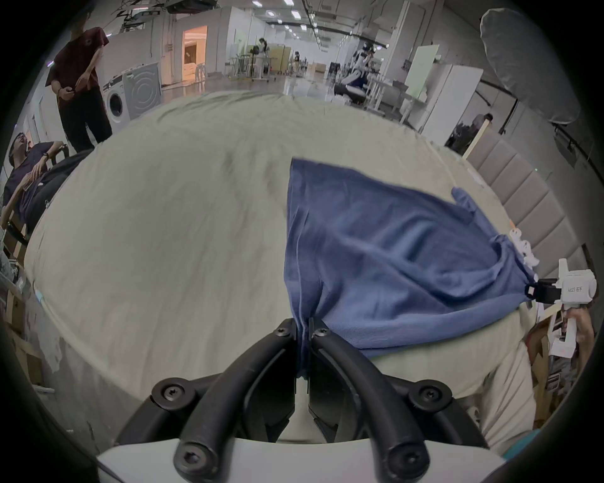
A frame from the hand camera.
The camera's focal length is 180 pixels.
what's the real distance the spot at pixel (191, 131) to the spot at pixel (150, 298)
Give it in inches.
17.1 in.
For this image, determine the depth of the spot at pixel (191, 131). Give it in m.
0.358 m.
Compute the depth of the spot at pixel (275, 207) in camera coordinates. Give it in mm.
243 mm.
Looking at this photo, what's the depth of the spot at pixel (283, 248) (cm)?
20.8 cm.
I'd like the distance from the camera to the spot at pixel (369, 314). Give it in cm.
15.5 cm.
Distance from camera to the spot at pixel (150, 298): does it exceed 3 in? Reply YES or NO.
YES.
